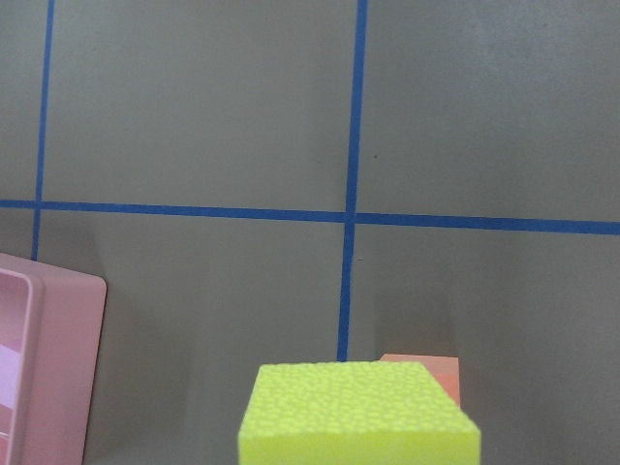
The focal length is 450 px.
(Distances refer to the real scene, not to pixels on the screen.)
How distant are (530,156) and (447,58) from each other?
11.1 centimetres

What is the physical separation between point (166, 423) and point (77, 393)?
0.101 metres

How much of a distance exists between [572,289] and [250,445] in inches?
13.19

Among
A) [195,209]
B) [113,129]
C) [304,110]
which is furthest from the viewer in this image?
[113,129]

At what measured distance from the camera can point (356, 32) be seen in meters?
0.419

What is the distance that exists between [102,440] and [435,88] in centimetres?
50.7

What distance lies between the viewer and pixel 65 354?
0.453 m

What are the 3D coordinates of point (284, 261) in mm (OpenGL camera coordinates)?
(-25, -29, -434)

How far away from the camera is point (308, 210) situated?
42.8 cm

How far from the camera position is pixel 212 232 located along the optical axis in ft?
1.515

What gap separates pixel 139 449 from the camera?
48.1cm

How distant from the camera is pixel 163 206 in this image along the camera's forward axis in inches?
19.06

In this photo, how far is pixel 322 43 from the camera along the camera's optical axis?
16.93 inches

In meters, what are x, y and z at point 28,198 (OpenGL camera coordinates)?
(-0.348, 0.040, -0.550)

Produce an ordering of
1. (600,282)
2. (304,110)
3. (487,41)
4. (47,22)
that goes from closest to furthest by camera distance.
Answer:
(600,282), (487,41), (304,110), (47,22)

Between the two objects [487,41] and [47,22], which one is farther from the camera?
[47,22]

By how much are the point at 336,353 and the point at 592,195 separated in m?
0.251

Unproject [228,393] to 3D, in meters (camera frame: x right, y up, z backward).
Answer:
(-0.082, -0.164, -0.448)

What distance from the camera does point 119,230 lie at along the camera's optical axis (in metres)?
0.502

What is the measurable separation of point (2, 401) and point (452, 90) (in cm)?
61.0

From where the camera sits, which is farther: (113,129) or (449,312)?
(113,129)

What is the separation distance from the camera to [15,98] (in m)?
0.565

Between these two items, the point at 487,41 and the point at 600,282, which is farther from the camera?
the point at 487,41
